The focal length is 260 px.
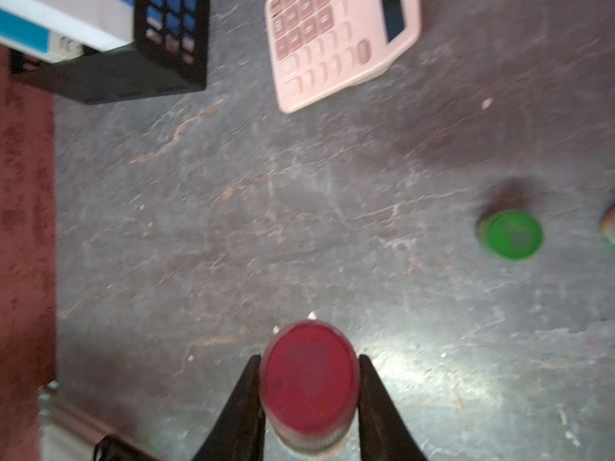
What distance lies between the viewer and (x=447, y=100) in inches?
8.52

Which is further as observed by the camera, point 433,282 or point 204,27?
point 204,27

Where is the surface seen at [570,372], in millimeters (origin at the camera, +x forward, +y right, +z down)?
(193, 198, 99)

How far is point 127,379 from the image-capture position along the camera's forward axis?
1.340ft

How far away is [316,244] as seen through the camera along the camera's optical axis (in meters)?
0.271

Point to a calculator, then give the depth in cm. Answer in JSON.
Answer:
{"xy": [338, 48], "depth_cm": 22.9}

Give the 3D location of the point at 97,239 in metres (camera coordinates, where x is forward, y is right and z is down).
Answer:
(0.425, -0.340, 0.014)

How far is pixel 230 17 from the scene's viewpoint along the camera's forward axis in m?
0.302

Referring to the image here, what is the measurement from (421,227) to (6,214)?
0.673 meters

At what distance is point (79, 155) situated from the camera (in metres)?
0.437

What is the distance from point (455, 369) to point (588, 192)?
0.162 meters

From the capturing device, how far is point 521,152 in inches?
7.79

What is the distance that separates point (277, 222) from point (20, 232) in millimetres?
528

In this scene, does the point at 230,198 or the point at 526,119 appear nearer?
the point at 526,119

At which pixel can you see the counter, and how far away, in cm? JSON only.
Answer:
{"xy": [306, 200], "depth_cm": 27.4}

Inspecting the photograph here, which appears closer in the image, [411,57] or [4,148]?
[411,57]

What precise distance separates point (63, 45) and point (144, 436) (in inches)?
19.34

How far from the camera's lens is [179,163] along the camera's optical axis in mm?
345

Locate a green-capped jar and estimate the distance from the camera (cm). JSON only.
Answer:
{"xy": [512, 236], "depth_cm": 17.4}

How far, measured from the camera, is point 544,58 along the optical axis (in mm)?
190
